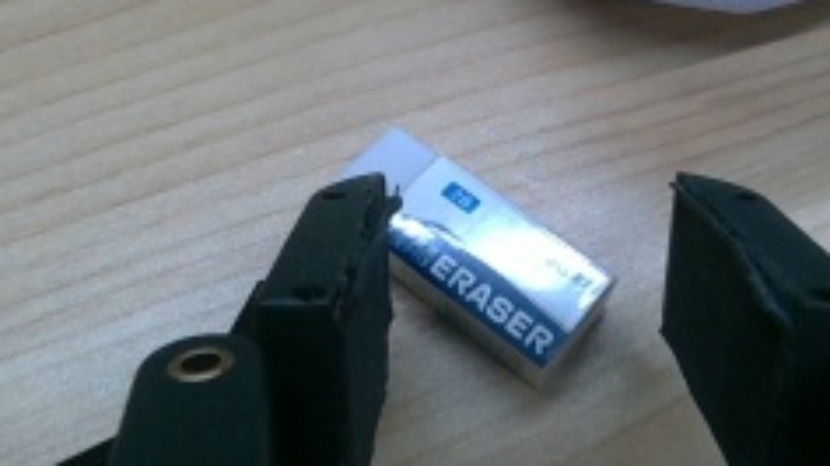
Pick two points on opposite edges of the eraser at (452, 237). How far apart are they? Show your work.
Actual span: about 4.3 cm
Opposite edges: (355, 163), (580, 336)
Apparent span = sqrt((580 - 355)^2 + (336 - 163)^2) = 284 px
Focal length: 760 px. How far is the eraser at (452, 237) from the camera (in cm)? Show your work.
Distance = focal length * actual span / apparent span = 760 * 4.3 / 284 = 11.5 cm
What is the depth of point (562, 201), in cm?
12.8
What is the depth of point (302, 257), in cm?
7.8
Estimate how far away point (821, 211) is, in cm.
12.8
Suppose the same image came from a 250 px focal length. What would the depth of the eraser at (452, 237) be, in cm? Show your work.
Distance = focal length * actual span / apparent span = 250 * 4.3 / 284 = 3.8 cm
